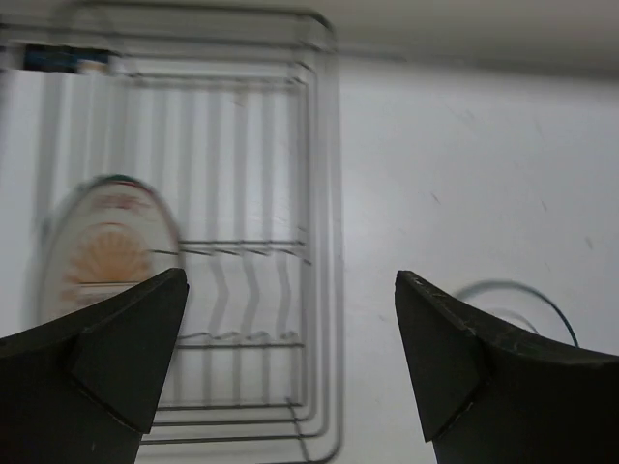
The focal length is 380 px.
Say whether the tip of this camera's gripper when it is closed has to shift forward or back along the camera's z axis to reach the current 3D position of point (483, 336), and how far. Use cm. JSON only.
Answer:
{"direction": "back", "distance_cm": 6.9}

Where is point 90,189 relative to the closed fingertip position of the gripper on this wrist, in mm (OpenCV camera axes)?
(-151, -50, 129)

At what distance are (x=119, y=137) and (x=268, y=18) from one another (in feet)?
0.723

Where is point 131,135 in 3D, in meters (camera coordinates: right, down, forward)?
(-0.198, -0.115, 0.436)

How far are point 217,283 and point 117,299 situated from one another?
0.318 metres

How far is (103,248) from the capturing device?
0.308m

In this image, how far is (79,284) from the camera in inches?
11.04

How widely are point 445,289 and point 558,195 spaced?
19.6 cm

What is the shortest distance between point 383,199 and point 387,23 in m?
0.207

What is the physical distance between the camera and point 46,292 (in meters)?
0.249

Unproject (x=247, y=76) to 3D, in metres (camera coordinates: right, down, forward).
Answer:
(-0.067, -0.193, 0.459)

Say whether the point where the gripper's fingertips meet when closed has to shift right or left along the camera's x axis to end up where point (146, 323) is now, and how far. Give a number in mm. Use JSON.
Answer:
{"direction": "left", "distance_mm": 42}

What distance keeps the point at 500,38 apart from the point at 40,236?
585 millimetres

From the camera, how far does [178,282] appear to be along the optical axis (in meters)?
0.143

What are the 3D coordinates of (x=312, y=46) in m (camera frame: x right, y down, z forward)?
(0.013, -0.235, 0.470)

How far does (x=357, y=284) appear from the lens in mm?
438

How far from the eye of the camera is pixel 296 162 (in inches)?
17.72

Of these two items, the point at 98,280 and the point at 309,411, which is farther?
the point at 309,411

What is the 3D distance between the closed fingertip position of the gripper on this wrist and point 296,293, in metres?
0.285

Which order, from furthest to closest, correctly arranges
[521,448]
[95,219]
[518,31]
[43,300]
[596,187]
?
[596,187]
[518,31]
[95,219]
[43,300]
[521,448]

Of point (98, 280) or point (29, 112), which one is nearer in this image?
point (98, 280)

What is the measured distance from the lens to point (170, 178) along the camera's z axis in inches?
17.09

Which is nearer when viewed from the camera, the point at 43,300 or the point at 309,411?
the point at 43,300

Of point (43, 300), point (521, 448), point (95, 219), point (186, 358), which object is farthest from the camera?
point (186, 358)

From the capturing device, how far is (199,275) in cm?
42.2

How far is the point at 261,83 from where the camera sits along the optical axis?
0.460 metres

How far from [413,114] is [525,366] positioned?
45.8cm
